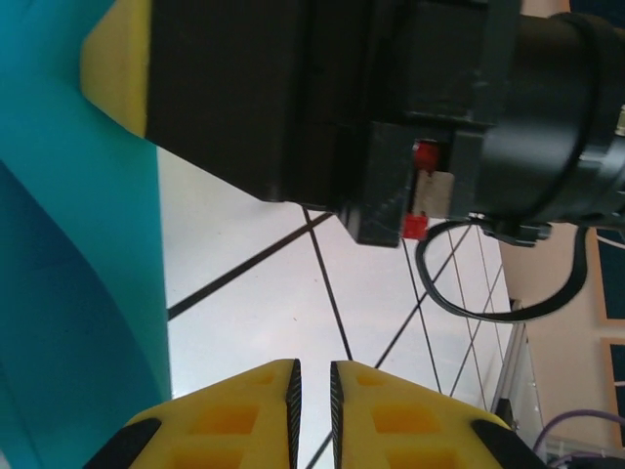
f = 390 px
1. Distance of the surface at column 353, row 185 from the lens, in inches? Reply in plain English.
Along the camera's viewing axis, the surface at column 353, row 185 is 3.3 in out.
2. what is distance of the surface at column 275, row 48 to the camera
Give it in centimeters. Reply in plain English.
The distance from the camera to the surface at column 275, row 48 is 8.3 cm.
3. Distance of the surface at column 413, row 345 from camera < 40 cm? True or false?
True.
